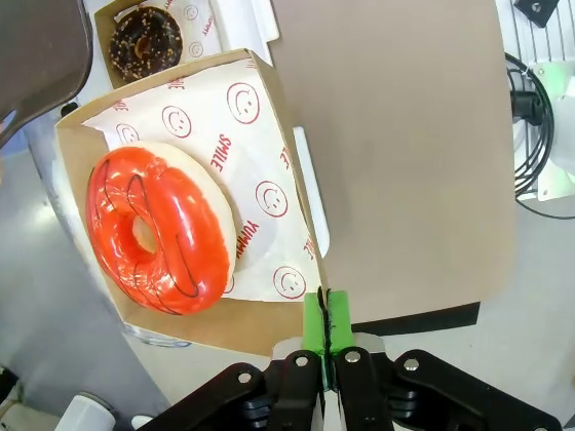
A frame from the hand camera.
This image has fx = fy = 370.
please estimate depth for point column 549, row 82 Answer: About 19.2 inches.
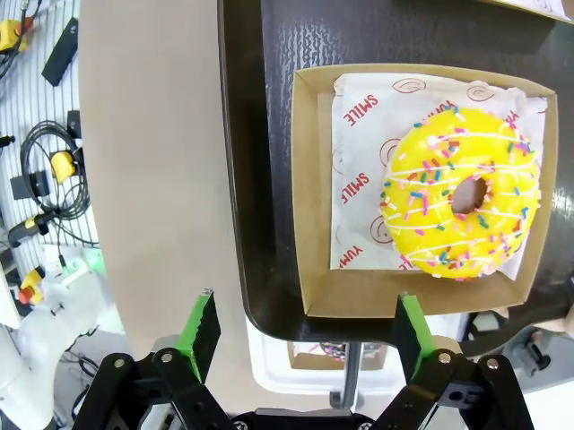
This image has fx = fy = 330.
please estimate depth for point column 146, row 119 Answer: About 16.0 inches.
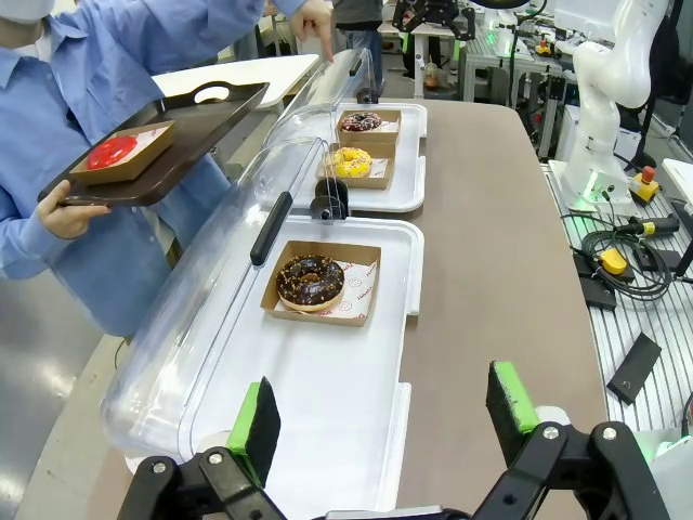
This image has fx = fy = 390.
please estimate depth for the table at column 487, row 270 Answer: About 24.2 inches.
